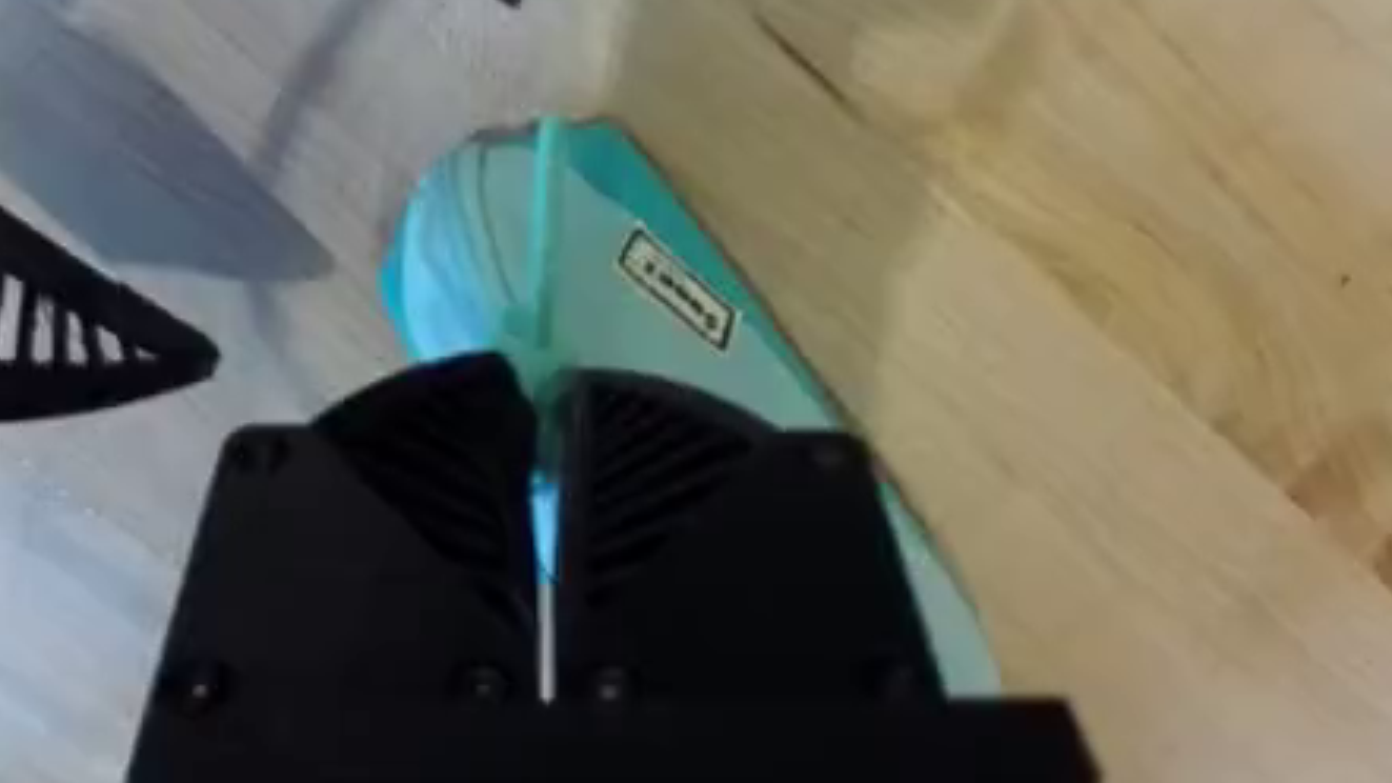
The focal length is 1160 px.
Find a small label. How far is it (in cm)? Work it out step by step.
Location: (658, 273)
Endpoints: (626, 244), (732, 338)
Span in the image = √((732 - 626)² + (338 - 244)²) = 142 px
Actual span ≈ 3.3 cm
Depth = focal length × actual span / span in the image = 1160 × 3.3 / 142 = 27.0 cm
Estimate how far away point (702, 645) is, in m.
0.109
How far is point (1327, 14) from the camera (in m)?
0.287
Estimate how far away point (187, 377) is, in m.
0.235
